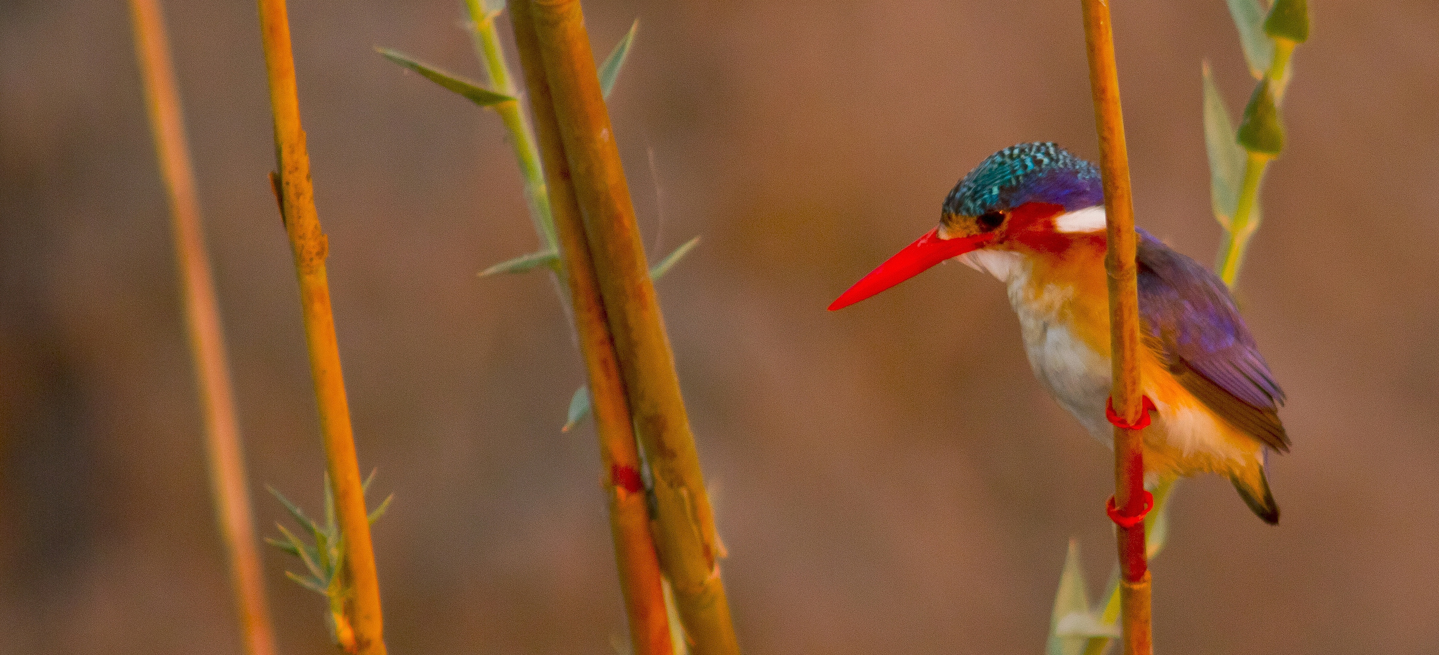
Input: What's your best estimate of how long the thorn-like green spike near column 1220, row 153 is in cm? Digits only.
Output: 2.8
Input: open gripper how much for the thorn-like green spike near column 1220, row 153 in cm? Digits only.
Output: 0.6
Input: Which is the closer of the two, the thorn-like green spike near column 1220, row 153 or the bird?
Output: thorn-like green spike
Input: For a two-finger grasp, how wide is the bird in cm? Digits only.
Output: 3.7
